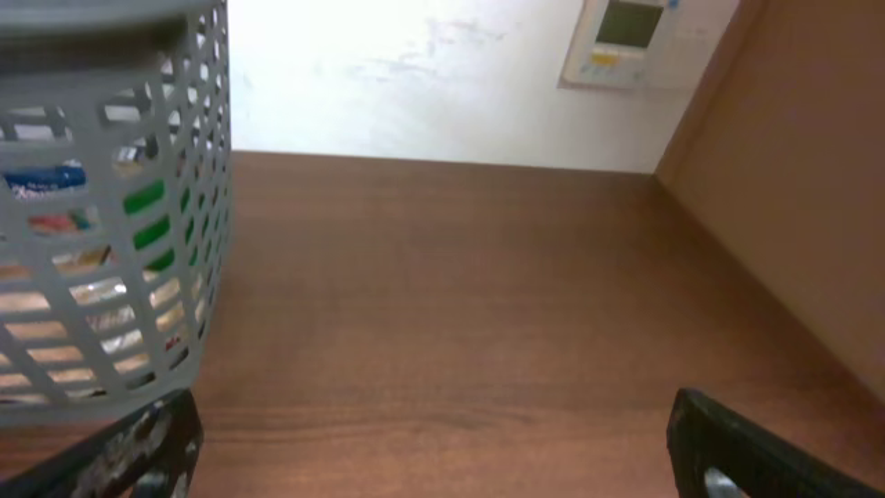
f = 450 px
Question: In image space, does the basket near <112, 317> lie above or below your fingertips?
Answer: above

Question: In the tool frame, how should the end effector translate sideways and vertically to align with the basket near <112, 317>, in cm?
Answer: left by 18.3 cm, down by 6.7 cm

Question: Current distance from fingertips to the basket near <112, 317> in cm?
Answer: 23.8 cm

